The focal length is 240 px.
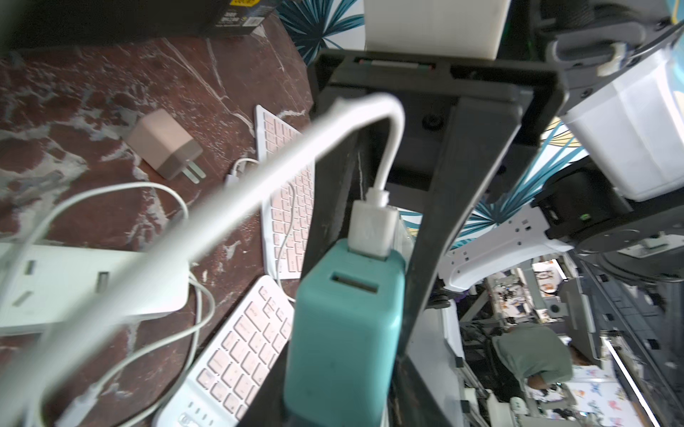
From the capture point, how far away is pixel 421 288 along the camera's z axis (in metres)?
0.071

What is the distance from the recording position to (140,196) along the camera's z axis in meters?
0.207

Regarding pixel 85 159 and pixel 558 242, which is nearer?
pixel 85 159

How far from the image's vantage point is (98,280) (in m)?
0.148

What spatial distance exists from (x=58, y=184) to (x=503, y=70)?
0.271m

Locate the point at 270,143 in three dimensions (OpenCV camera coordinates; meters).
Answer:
(-0.107, -0.099, 0.363)

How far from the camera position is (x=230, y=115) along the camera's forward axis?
1.051 ft

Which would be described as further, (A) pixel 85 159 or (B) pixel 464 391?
(B) pixel 464 391

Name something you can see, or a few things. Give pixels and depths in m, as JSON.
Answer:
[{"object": "pink charger", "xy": [164, 143], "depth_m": 0.200}, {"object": "white USB plug", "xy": [370, 229], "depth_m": 0.077}]

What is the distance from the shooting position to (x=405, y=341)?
0.071m

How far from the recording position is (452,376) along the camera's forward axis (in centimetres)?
73.2

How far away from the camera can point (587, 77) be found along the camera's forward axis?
5.57 inches

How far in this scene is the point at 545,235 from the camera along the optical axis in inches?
12.72

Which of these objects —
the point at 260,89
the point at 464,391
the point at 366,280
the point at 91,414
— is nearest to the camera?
the point at 366,280

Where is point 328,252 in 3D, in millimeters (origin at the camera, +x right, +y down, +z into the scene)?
(-4, 12, 77)

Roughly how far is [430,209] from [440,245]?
0.011 m

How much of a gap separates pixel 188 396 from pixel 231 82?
0.347 meters

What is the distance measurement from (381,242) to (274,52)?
0.509 metres
